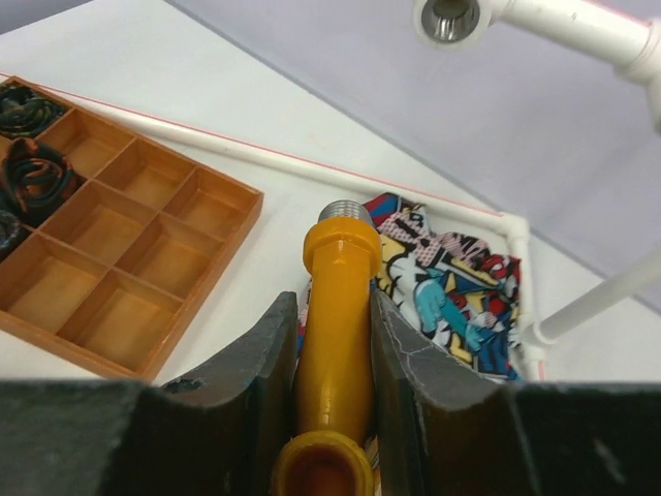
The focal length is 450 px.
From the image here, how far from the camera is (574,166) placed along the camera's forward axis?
630 millimetres

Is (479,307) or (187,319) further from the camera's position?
(479,307)

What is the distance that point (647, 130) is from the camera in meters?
0.554

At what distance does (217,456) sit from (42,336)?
425 millimetres

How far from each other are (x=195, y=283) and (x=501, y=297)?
0.379 meters

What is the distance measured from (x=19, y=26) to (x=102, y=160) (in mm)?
328

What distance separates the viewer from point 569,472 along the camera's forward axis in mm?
30

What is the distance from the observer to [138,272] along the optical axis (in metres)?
0.502

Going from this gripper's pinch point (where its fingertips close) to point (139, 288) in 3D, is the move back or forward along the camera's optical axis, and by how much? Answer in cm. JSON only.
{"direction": "forward", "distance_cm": 31.8}

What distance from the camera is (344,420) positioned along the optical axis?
0.103 metres

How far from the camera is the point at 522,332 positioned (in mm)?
558

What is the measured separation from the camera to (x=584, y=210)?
662 mm

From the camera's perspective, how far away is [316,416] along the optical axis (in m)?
0.102

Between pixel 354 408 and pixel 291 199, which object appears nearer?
pixel 354 408

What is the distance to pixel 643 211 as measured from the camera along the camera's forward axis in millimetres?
618

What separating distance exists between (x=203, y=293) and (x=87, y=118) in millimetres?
277

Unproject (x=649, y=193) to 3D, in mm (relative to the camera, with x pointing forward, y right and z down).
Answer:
(599, 437, -74)

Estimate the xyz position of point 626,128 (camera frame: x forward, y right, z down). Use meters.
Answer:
(0.563, 0.381, -0.154)

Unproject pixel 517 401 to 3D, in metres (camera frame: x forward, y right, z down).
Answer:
(0.034, 0.014, 0.012)

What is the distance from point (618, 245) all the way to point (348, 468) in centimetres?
72.7

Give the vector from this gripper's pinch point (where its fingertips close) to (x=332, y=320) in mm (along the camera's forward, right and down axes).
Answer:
(-28, -1, 3)

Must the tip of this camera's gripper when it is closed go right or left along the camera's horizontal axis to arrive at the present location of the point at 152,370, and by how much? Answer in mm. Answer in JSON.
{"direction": "left", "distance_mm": 170}

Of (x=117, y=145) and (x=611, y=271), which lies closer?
(x=117, y=145)

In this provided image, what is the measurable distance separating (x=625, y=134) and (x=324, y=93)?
44.8 cm

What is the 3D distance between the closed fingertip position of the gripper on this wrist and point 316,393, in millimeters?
47

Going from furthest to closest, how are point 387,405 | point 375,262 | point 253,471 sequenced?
point 375,262, point 387,405, point 253,471

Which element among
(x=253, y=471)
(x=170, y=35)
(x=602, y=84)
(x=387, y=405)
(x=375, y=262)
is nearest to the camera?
(x=253, y=471)
